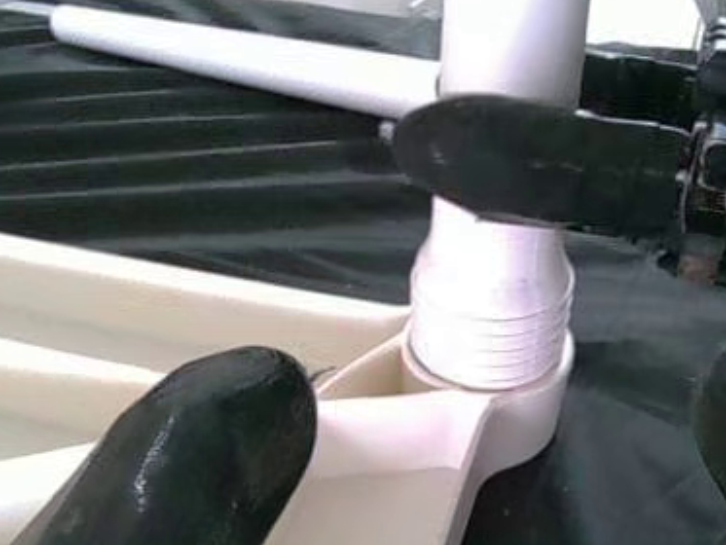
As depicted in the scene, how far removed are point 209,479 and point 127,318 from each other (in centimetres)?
25.8

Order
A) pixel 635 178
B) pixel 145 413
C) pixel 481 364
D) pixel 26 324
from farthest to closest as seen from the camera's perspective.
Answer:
pixel 26 324 > pixel 481 364 > pixel 635 178 > pixel 145 413

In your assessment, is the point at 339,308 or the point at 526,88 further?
the point at 339,308

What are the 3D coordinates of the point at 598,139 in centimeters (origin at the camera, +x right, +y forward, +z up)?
(4.8, 16.2, 2.7)

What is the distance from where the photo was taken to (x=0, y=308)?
1.112 ft

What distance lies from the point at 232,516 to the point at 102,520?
14mm

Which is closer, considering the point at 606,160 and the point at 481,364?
the point at 606,160

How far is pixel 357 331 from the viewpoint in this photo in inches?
11.17

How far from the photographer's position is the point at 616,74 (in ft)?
0.719

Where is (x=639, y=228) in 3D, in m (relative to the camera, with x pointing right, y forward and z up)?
(0.058, 0.165, 0.009)

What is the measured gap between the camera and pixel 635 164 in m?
0.160

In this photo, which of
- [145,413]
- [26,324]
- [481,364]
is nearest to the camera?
[145,413]

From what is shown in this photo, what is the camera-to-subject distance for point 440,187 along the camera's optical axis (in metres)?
0.179

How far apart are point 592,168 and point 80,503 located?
126 mm

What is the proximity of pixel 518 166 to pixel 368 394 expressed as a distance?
0.111m

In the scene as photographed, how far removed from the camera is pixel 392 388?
0.259 meters

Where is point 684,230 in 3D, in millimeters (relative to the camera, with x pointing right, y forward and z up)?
(67, 162, 9)

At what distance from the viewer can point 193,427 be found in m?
0.076

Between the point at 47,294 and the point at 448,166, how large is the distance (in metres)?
0.216

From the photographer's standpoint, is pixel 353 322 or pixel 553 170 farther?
pixel 353 322

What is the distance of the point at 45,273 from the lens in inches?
12.97

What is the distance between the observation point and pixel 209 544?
2.72 inches
